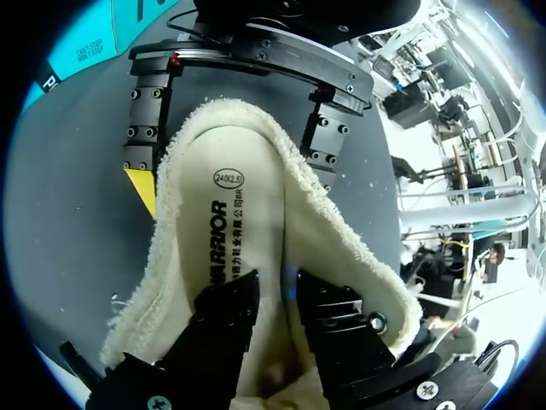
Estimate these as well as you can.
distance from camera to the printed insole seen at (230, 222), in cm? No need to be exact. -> 10 cm
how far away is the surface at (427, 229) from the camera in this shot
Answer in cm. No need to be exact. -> 66 cm
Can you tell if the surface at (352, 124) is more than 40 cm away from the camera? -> no
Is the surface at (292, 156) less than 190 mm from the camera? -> yes
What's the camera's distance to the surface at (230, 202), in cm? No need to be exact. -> 10 cm
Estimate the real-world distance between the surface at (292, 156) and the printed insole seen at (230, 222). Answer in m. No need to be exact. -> 0.05 m
